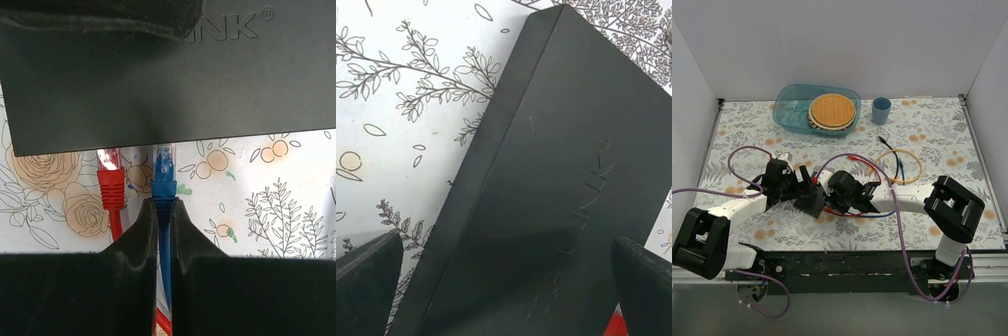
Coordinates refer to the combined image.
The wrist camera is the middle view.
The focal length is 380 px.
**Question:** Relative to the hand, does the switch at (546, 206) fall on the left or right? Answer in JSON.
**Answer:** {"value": "right"}

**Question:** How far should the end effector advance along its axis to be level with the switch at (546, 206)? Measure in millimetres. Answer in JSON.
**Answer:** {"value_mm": 14}

